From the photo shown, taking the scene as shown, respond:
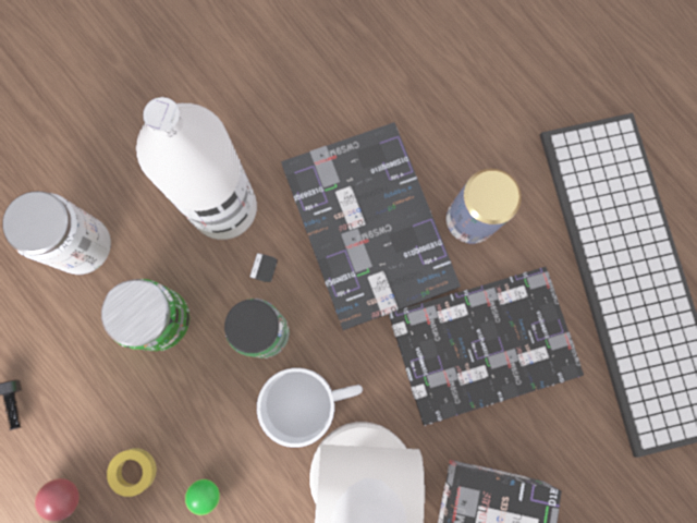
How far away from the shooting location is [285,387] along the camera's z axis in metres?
0.805

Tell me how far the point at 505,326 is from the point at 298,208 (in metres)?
0.305

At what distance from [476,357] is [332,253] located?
0.225 meters

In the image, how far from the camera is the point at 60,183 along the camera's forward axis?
2.771 ft

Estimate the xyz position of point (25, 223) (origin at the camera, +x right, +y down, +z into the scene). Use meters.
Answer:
(-0.351, -0.041, 0.696)

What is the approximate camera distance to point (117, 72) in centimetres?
87.2

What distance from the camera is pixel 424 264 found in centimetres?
82.3

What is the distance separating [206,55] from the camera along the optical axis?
2.887 feet

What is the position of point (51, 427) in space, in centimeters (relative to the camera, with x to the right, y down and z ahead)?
(-36.8, 20.6, 79.3)

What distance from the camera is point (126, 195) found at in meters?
0.844

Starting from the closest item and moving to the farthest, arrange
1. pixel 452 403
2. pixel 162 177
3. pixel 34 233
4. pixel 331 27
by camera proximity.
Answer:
pixel 162 177
pixel 34 233
pixel 452 403
pixel 331 27

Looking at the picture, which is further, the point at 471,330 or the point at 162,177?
the point at 471,330

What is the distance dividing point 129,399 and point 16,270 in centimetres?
22.3

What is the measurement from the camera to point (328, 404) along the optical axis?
80.3 cm

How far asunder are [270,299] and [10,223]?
1.019 ft

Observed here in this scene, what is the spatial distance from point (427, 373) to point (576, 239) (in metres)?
0.263

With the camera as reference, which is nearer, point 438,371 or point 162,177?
point 162,177

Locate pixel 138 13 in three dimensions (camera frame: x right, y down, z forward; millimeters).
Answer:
(-291, -344, 887)

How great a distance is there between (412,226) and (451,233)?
0.186ft

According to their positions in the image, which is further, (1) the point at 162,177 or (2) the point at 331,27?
(2) the point at 331,27

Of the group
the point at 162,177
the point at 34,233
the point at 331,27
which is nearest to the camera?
the point at 162,177

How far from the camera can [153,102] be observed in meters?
0.540

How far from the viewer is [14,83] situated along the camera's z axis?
0.866 m
